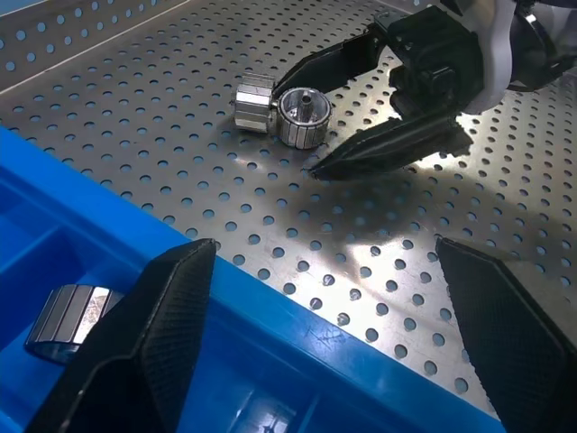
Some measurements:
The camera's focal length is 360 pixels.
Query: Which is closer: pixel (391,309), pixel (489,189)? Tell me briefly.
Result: pixel (391,309)
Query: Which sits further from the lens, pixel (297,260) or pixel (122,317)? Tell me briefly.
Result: I think pixel (297,260).
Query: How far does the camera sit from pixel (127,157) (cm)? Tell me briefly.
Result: I'd estimate 21.2 cm.
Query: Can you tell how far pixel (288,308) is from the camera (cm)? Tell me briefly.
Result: Roughly 10.6 cm from the viewpoint.
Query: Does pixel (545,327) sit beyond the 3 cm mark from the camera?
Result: yes
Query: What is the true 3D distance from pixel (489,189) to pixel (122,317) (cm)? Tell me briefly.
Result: Around 24.5 cm, point to point.
